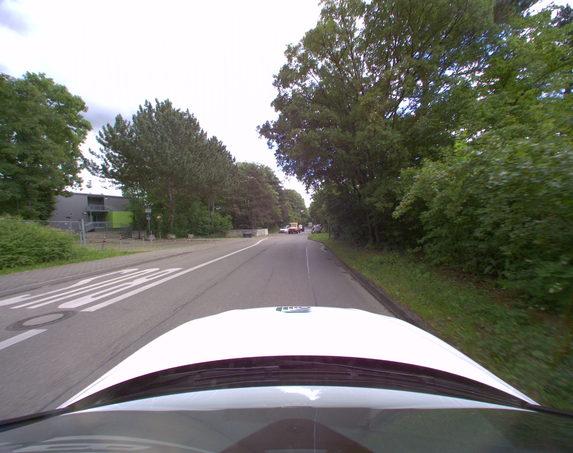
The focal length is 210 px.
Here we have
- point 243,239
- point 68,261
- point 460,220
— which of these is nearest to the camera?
point 460,220

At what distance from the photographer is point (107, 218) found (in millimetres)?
43430

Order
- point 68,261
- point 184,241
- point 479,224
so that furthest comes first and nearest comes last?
point 184,241
point 68,261
point 479,224

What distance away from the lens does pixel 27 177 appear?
19146mm

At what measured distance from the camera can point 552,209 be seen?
301 centimetres

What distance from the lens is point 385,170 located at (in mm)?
8972

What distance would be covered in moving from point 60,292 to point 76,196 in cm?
5030

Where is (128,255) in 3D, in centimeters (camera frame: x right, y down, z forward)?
(-887, 162, 1170)

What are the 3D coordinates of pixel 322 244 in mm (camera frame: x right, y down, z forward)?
(2562, 1509, 17328)

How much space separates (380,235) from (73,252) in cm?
1423

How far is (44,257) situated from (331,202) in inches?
567

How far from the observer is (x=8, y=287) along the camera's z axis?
17.7ft

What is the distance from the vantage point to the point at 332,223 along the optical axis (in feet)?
58.9

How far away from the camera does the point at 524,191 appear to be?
106 inches

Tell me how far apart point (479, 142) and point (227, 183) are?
2395 centimetres

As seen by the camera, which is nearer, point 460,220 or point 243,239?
point 460,220

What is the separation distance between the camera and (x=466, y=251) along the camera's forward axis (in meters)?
4.26

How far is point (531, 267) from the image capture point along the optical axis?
275 centimetres

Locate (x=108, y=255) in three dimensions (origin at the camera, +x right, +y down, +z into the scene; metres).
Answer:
(-9.28, 1.52, 10.94)

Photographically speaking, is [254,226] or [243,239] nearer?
[243,239]

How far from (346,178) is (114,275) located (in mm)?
13632

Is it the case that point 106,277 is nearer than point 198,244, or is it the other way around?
point 106,277

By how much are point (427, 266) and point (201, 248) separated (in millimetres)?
13606
